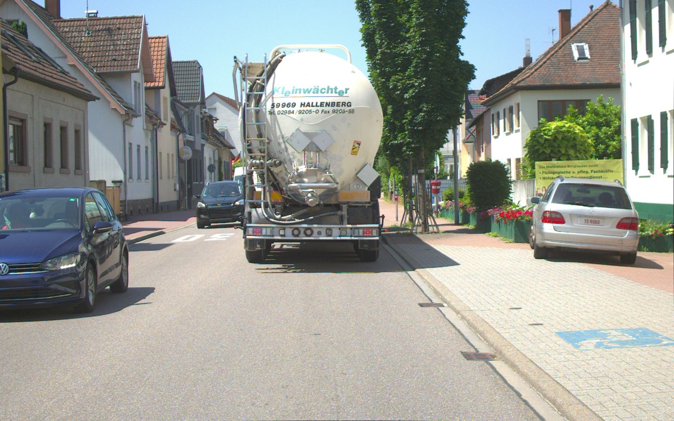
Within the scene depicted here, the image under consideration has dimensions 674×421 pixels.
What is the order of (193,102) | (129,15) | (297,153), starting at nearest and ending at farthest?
(297,153)
(129,15)
(193,102)

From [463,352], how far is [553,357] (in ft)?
3.37

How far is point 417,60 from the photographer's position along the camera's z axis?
30.9 meters

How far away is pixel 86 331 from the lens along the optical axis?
42.2 ft

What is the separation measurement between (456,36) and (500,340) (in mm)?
19999

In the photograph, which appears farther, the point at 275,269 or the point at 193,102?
the point at 193,102

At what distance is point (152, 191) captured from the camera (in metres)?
55.4

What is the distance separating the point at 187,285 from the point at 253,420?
10.5 m

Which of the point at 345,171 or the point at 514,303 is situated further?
the point at 345,171

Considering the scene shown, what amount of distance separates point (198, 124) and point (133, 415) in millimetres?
68196

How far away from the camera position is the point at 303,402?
27.7ft

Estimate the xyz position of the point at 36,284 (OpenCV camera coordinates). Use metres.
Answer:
(-3.57, 0.93, 14.41)

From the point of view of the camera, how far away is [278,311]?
47.3ft

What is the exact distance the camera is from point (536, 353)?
10.6m

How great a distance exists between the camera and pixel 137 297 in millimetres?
16570

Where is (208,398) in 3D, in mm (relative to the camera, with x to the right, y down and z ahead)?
(-903, 1365, 8621)

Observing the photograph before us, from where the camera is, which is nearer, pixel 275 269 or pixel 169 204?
pixel 275 269

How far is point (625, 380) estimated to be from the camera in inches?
353

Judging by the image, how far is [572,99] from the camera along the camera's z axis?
195 ft

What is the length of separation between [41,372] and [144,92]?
145 feet

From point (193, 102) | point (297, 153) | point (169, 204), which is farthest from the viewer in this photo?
point (193, 102)

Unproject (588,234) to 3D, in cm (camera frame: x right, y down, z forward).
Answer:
(430, 47, 2038)

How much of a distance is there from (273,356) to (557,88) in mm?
50447
